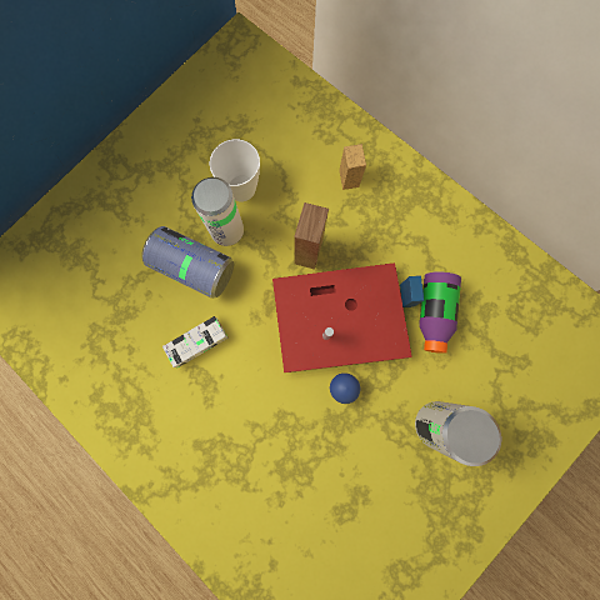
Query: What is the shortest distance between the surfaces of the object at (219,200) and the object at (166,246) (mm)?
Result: 17
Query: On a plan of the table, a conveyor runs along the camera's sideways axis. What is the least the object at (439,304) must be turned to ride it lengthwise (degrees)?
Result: 81
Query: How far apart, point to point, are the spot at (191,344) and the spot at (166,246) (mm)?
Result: 144
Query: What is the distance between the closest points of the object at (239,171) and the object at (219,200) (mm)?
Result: 12
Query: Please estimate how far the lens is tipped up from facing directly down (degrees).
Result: 11
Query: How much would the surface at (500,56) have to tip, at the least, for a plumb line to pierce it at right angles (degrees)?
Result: 90
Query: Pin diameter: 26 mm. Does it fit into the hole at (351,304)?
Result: No
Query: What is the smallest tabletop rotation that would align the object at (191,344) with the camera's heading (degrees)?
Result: 55
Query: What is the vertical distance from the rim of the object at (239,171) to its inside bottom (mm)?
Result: 83
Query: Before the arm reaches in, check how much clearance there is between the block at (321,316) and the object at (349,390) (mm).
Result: 10
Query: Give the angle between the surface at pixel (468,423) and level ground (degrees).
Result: 0
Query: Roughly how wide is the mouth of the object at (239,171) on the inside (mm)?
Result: 68
